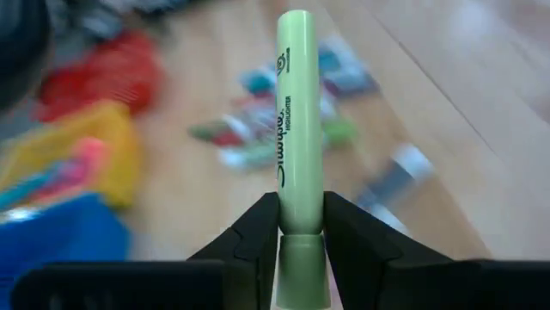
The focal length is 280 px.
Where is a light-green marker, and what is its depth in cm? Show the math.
Location: (300, 129)
Edge pixels: (278, 160), (322, 160)
Span in the image = 322 - 278 = 44 px
Physical span: about 1.7 cm
Depth = focal length * physical span / span in the image = 280 * 1.7 / 44 = 10.8 cm
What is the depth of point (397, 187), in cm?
20.5
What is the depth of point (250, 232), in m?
0.072
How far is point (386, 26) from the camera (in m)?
0.318
